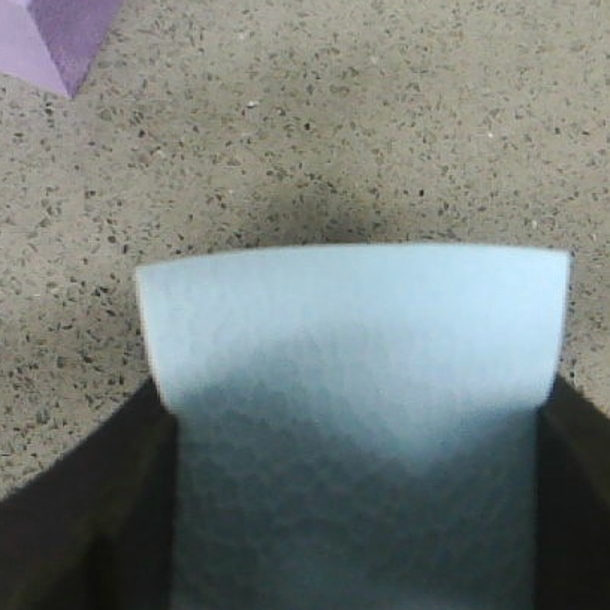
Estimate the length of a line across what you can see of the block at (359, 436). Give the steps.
True size ≈ 4.7 cm
Opposite edges: (180, 436), (535, 436)
Apparent size = 535 − 180 = 355 px
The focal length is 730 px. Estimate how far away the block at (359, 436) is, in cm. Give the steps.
Depth = focal length × true size / apparent size = 730 × 4.7 / 355 = 9.7 cm
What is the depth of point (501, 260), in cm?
9.7
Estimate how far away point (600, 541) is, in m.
0.078
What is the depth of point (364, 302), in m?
0.096
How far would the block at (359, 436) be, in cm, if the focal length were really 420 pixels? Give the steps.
Depth = focal length × true size / apparent size = 420 × 4.7 / 355 = 5.6 cm
